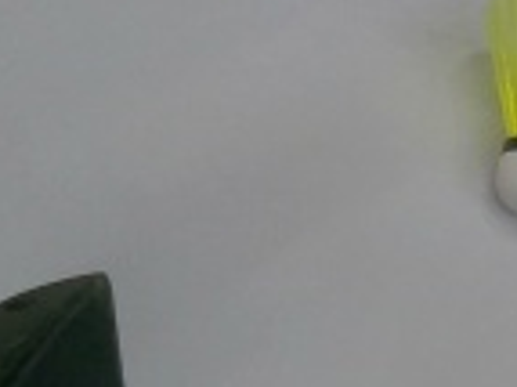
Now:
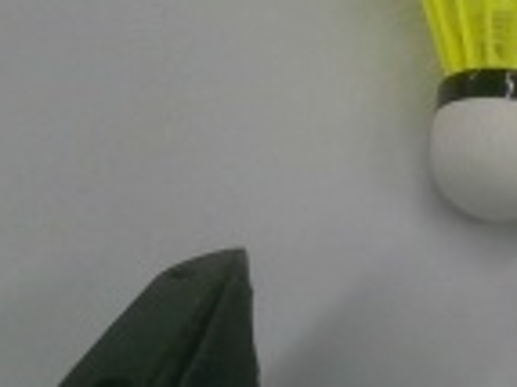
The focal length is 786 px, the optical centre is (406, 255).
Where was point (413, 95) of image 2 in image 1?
[489, 143]
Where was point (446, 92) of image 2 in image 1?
[508, 144]
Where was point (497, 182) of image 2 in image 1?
out of view
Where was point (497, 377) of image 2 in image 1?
[516, 293]
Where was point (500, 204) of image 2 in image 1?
out of view
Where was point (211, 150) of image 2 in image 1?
[382, 158]
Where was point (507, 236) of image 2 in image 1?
out of view
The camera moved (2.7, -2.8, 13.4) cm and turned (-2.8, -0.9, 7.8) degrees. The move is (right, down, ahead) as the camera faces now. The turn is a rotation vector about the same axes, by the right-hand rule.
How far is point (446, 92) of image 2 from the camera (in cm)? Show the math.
Match in image 1: (508, 144)
Lens distortion: small
Without the rotation = (508, 144) rotated by (2.8, 0.9, -7.8) degrees = (503, 91)
Shift in x = 503 - 446 = 57 px
Pixels from centre = 503 - 406 = 97 px
Depth = (focal length · move right - pixels from centre · move ahead) / shift = (786 · 2.7 - 97 · 13.4) / 57 = (2122.2 - 1299.8) / 57 = 822.4 / 57 = 14.4 cm
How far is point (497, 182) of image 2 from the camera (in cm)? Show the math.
Match in image 1: out of view, so can't triangulate
Depth by eye ≈ 14.2 cm
